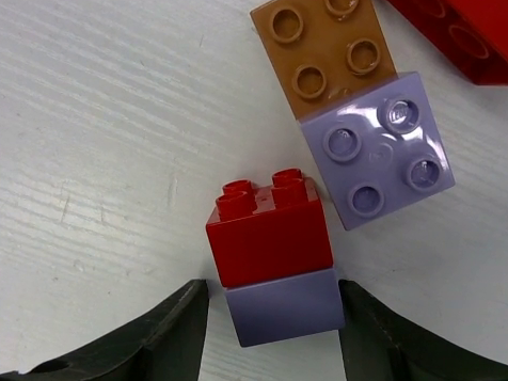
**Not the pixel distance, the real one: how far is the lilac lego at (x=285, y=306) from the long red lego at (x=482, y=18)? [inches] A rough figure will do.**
3

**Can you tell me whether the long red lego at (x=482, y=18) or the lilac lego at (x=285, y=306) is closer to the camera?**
long red lego

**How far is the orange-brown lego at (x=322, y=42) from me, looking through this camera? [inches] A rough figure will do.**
5

